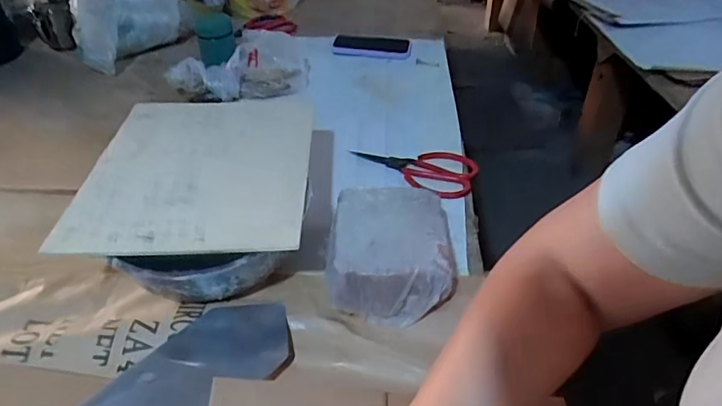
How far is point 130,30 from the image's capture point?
1.017 meters

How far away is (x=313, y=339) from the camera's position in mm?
478

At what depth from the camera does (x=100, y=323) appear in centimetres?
49.7

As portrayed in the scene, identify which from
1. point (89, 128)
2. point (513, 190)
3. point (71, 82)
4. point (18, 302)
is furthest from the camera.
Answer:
point (513, 190)

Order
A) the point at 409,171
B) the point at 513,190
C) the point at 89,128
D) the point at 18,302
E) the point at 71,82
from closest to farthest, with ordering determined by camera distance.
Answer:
the point at 18,302, the point at 409,171, the point at 89,128, the point at 71,82, the point at 513,190

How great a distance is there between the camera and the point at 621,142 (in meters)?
1.532

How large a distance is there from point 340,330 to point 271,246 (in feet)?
0.351

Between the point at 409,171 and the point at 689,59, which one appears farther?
the point at 689,59

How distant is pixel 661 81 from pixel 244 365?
1072 millimetres

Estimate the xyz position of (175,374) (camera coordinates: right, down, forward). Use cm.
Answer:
(-15.8, 14.6, 42.5)

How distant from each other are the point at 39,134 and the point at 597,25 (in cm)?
130.5

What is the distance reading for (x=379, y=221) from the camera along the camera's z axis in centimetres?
52.1

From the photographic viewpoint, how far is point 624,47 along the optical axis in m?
1.374

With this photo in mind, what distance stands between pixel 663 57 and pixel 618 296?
1334mm

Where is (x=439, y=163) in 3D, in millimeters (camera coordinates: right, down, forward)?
(111, -55, 704)

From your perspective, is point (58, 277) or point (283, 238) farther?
point (58, 277)

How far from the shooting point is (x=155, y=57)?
1.011 metres

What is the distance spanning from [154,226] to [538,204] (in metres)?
1.403

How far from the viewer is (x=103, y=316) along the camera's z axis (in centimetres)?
50.4

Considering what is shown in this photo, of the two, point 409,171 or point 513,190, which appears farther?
point 513,190

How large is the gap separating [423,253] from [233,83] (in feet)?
1.763

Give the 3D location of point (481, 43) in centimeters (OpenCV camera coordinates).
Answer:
(62.2, -82.7, 259.2)

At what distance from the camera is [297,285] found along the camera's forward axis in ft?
1.730
